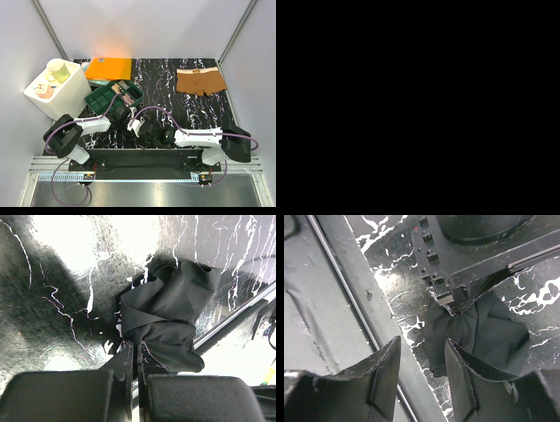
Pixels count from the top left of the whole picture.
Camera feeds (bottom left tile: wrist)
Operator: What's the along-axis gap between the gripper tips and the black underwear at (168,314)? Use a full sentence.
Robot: In the pointing direction, the distance still to close between the jaws and the black underwear at (168,314) is 0.02 meters.
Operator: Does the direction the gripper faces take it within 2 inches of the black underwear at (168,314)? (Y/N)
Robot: Y
